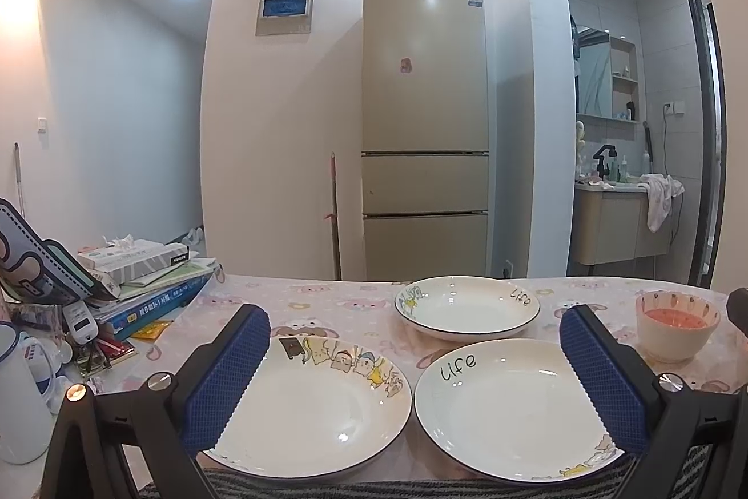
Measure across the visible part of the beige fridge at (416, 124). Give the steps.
Real size ≈ 51.1 cm
Endpoints: (362, 124), (487, 124)
Apparent size = 487 - 362 = 125 px
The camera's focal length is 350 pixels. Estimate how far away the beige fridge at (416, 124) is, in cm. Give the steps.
Distance from the camera = focal length * real size / apparent size = 350 * 51.1 / 125 = 143.1 cm
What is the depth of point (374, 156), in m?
1.359
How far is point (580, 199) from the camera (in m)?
1.680
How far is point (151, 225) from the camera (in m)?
2.693
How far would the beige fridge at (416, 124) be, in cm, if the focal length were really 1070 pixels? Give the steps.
Distance from the camera = focal length * real size / apparent size = 1070 * 51.1 / 125 = 437.4 cm
